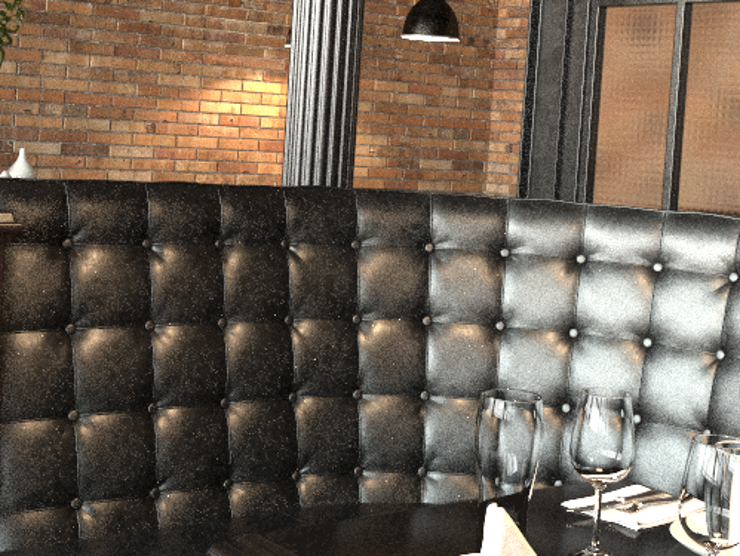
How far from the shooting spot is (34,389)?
8.63 ft

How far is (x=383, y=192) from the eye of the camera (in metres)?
3.14

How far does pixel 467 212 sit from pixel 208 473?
0.86m

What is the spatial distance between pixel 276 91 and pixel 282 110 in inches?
5.2

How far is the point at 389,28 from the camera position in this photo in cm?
859

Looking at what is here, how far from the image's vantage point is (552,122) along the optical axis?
4.03 m

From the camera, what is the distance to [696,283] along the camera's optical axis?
2.96m

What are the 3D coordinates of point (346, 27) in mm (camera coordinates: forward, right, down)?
(3561, -65, -686)

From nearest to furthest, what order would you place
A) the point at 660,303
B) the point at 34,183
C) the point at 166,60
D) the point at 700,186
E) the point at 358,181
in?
the point at 34,183 → the point at 660,303 → the point at 700,186 → the point at 166,60 → the point at 358,181

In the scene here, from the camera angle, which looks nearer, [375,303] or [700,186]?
[375,303]

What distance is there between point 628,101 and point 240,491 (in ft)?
5.47

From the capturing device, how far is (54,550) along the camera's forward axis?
8.48ft

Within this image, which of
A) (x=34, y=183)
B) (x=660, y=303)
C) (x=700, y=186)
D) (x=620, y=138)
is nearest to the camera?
(x=34, y=183)

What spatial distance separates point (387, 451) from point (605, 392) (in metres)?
1.20

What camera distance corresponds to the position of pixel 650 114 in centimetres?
372

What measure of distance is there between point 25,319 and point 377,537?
1.00 meters

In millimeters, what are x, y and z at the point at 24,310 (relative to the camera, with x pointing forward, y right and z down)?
(2628, -687, 64)

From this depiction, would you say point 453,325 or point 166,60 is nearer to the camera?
point 453,325

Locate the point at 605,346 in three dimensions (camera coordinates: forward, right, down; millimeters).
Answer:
(3050, 543, 155)

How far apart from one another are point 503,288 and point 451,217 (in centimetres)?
21

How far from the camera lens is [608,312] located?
10.0 feet

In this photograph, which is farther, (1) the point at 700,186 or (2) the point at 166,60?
(2) the point at 166,60

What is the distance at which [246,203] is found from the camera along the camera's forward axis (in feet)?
9.69
